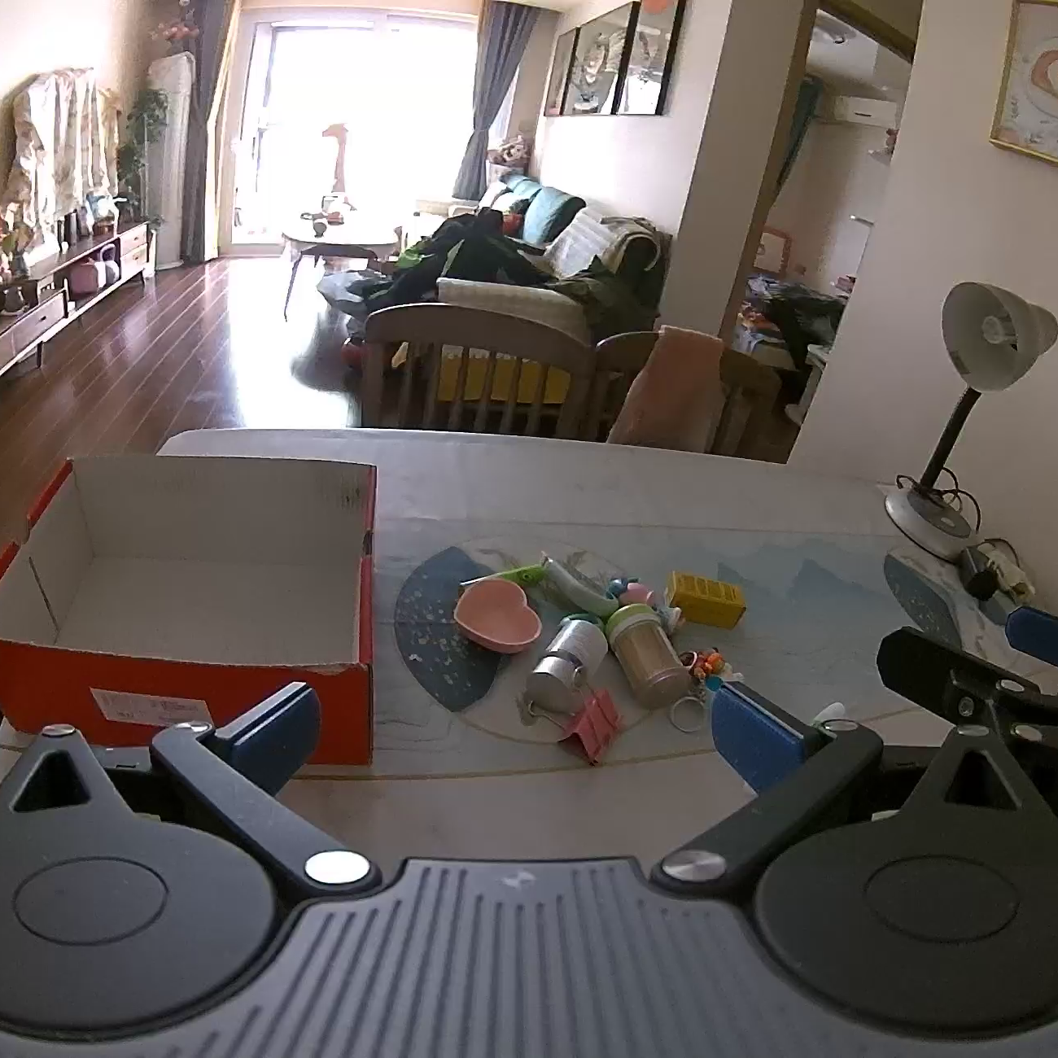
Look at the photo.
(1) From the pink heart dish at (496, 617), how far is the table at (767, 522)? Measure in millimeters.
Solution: 431
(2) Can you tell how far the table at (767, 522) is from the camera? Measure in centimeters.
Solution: 75
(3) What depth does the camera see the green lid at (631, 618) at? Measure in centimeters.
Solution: 50
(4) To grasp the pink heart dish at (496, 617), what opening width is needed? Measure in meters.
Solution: 0.08
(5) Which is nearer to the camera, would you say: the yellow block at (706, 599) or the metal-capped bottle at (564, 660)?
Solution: metal-capped bottle
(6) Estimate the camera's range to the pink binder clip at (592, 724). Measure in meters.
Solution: 0.44
